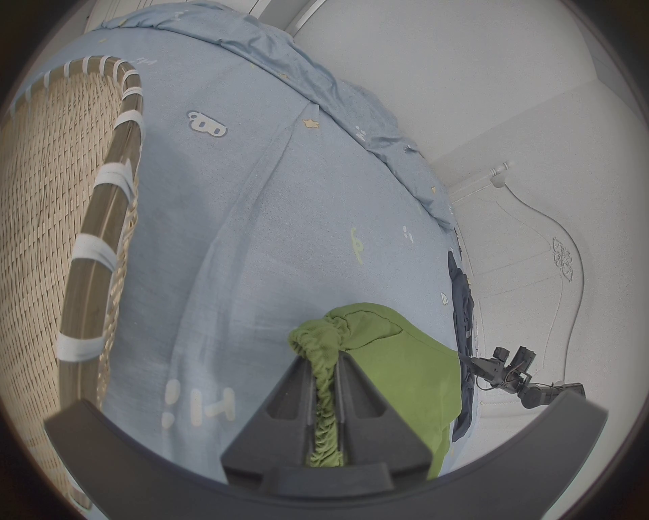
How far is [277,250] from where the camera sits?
0.503ft

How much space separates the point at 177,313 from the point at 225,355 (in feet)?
0.138

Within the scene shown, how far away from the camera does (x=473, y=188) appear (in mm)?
914

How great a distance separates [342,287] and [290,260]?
6.6 cm

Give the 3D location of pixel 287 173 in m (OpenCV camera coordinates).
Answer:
(-0.044, -0.103, 0.191)

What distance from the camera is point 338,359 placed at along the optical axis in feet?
0.257

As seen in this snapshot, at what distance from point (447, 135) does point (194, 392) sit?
1893 mm

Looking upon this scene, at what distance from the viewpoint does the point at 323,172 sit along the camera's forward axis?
239mm

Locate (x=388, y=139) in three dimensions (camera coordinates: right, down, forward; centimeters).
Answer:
(18.5, -34.8, 42.6)

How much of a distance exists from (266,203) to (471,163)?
1.644m

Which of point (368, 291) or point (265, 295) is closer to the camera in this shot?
point (265, 295)

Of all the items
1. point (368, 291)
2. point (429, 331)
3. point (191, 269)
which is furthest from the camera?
point (429, 331)

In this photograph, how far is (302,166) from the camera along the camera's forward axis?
0.696ft

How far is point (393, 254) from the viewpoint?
29.2cm

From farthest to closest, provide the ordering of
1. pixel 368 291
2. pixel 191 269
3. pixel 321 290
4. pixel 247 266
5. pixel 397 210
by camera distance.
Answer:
pixel 397 210
pixel 368 291
pixel 321 290
pixel 247 266
pixel 191 269

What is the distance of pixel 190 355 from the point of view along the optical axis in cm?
8.4

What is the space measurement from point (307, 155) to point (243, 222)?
155 millimetres

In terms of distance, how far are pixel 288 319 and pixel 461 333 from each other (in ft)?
1.945

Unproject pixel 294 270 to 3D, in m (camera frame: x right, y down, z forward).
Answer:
(-0.028, 0.009, 0.159)

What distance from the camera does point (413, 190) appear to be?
520mm

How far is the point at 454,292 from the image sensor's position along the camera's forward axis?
50.5cm

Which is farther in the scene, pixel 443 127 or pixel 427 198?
pixel 443 127

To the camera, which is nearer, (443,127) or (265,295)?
(265,295)
